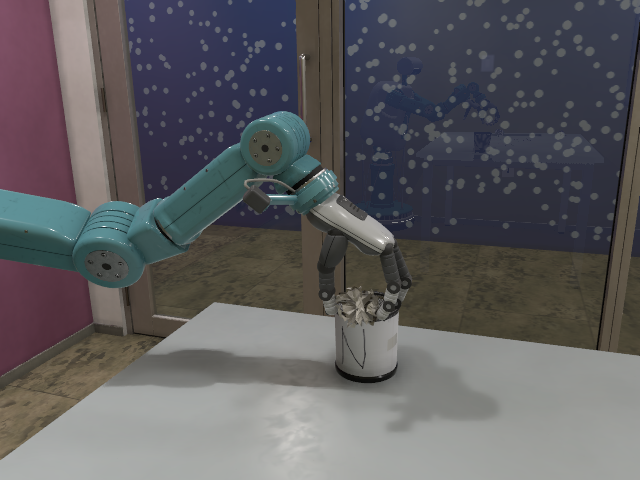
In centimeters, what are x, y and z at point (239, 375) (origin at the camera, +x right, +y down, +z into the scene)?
(-12.1, 20.3, 83.9)

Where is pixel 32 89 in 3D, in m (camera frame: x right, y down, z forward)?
(-1.174, -0.614, 2.288)

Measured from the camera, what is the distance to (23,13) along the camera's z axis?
2.219m

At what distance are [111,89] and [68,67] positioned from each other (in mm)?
211

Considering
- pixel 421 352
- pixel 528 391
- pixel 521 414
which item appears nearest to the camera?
pixel 521 414

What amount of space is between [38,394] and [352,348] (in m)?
1.866

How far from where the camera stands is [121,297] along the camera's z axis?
265.2 centimetres

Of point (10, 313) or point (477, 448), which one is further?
point (10, 313)

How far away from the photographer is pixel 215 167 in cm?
66.5

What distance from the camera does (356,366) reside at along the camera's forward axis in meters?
0.809

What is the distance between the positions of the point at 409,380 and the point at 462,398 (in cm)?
8.2

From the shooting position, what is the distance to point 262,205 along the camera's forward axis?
59.2 centimetres

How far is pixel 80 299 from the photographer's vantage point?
2638 mm

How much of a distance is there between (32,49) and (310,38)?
1.155m

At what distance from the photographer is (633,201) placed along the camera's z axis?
183.8cm

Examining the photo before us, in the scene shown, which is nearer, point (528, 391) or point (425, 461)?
point (425, 461)

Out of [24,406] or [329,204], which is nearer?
[329,204]

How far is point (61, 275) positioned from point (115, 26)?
1.104 meters

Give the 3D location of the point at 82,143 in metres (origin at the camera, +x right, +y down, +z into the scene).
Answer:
(-1.047, -0.425, 2.470)

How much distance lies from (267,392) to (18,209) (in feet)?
1.351

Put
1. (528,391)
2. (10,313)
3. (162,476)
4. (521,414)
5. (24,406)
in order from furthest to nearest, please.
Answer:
(10,313) > (24,406) > (528,391) > (521,414) > (162,476)

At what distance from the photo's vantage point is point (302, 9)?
6.638 feet

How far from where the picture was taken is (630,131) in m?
1.787
